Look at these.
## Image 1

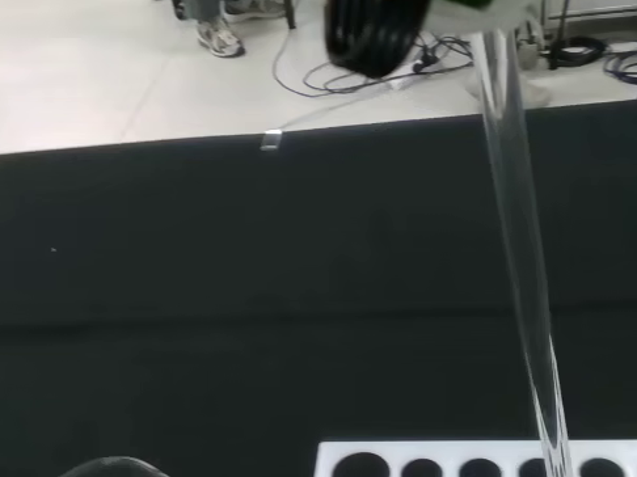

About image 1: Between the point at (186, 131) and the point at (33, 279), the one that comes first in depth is the point at (33, 279).
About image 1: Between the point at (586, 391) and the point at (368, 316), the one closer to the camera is the point at (586, 391).
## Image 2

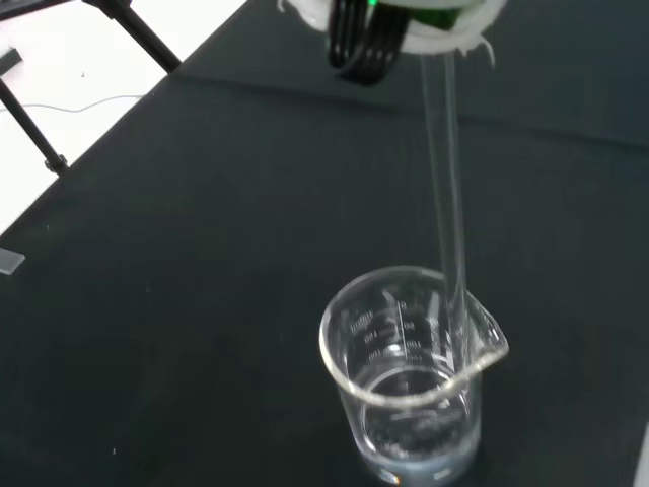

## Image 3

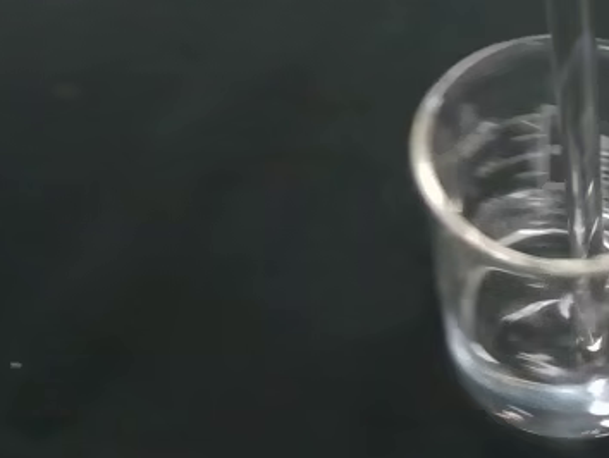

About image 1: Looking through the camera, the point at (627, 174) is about 75.0 centimeters away.
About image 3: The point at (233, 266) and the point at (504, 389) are 10.7 centimeters apart.
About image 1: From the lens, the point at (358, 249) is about 70.9 centimeters away.
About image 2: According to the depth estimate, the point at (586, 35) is 53.1 centimeters from the camera.
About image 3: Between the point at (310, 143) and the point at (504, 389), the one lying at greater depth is the point at (310, 143).
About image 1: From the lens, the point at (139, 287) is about 70.7 centimeters away.
